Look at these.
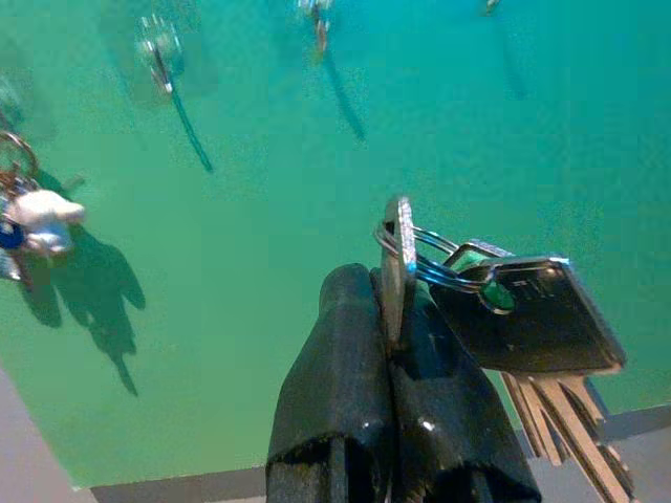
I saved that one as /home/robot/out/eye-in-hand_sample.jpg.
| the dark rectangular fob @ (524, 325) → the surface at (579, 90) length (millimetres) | 214 |
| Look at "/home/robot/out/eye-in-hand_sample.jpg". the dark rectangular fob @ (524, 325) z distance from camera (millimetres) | 83 |
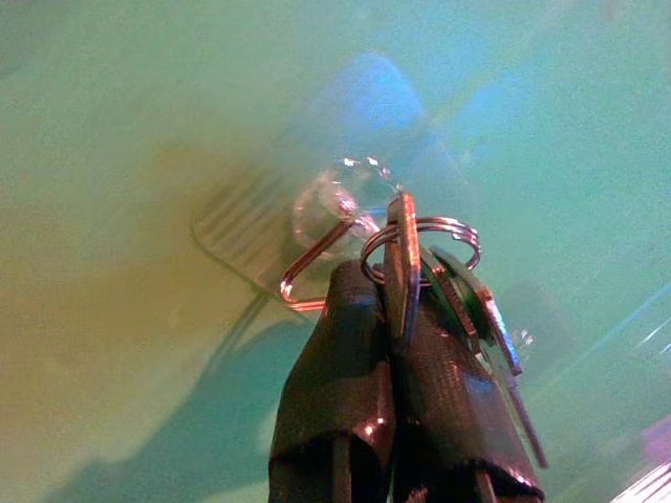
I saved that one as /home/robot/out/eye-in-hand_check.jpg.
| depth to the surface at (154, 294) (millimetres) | 96 |
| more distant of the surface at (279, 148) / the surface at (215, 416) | surface at (215, 416) |
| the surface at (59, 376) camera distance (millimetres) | 99 |
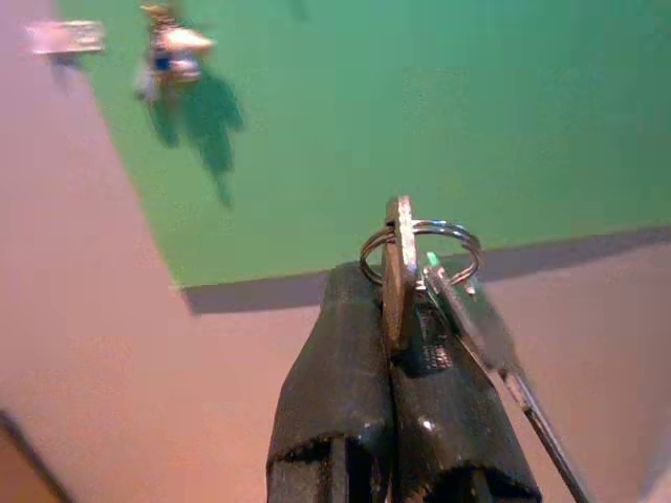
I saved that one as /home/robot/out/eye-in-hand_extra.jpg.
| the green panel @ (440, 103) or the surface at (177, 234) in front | green panel @ (440, 103) |
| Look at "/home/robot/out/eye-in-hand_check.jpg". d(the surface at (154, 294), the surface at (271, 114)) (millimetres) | 48 |
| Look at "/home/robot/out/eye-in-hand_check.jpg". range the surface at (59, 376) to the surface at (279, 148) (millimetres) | 73 |
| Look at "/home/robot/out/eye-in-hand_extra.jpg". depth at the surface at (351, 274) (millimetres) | 90 |
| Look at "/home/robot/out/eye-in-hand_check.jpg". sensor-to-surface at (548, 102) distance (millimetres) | 104 |
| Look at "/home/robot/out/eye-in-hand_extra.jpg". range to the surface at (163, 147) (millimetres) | 390 |
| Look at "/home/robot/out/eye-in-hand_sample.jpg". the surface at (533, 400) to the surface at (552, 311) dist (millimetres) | 25 |
